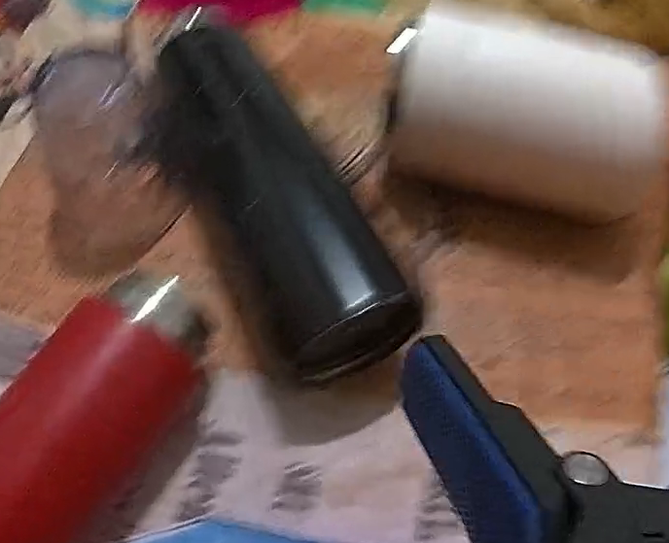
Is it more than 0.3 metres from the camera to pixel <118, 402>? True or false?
false
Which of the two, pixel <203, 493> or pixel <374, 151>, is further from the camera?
pixel <374, 151>
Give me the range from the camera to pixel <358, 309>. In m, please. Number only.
0.207
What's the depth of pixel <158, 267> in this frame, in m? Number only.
0.281
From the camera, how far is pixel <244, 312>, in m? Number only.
0.271
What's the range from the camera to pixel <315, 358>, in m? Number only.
0.225
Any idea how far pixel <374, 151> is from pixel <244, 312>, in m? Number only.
0.119
